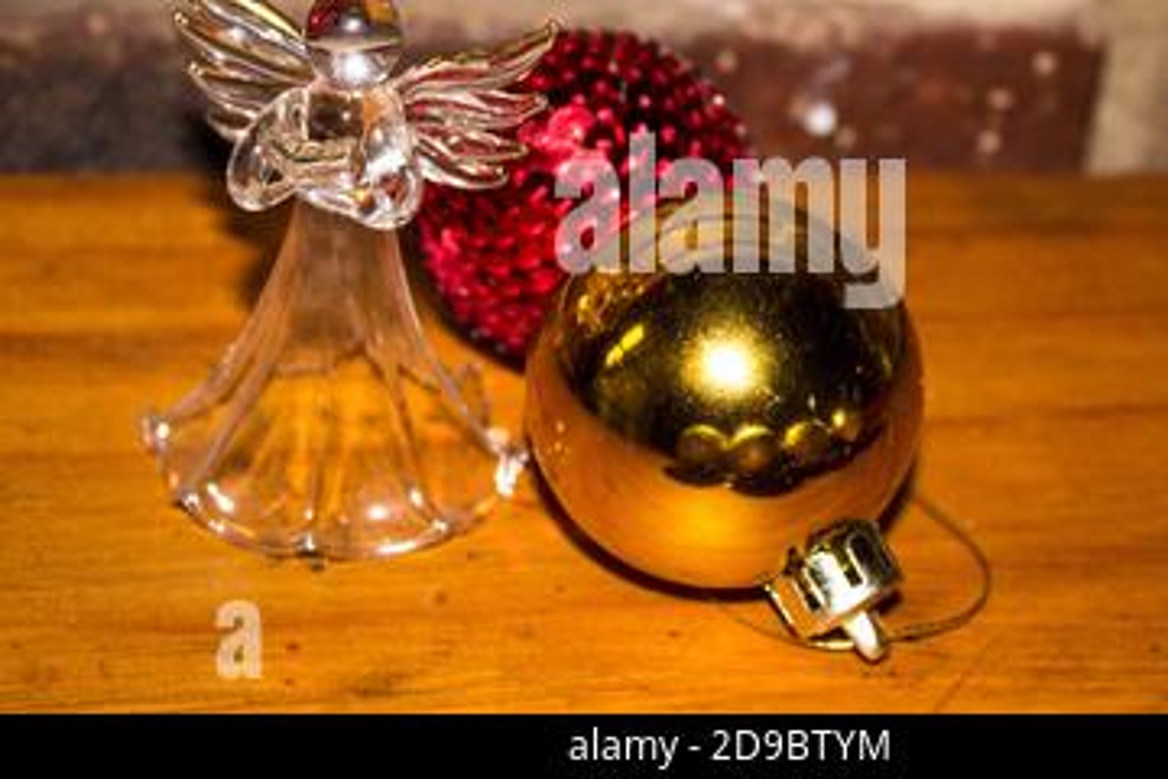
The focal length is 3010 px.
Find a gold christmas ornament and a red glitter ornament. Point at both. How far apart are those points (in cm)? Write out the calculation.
Gold christmas ornament: pixel (731, 430), depth ≈ 42.3 cm
Red glitter ornament: pixel (527, 209), depth ≈ 46.4 cm
Gap in the image plane ≈ 4.5 cm
Depth gap = 46.4 - 42.3 = 4.1 cm
Total distance = √(gap in the image plane² + depth gap²) = √(4.5² + 4.1²) = 6.1 cm
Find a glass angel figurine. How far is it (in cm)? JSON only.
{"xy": [339, 271], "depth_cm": 46.7}
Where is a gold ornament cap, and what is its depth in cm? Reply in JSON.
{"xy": [838, 585], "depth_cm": 42.8}
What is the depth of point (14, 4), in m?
0.544
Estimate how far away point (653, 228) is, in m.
0.438
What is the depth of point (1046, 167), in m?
0.615
